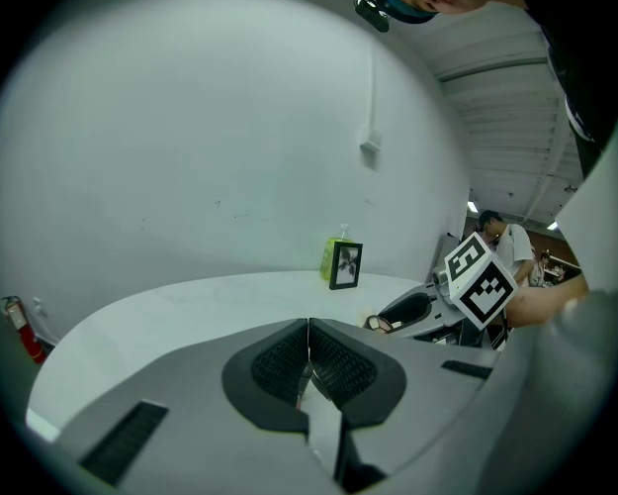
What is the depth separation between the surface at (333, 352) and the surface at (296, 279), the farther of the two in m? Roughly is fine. 0.42
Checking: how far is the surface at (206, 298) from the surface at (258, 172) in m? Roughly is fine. 0.39
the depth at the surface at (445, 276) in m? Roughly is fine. 0.16
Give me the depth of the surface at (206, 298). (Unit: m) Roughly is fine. 0.30
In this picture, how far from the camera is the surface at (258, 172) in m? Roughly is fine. 0.43
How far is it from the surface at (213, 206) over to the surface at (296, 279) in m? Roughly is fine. 0.35
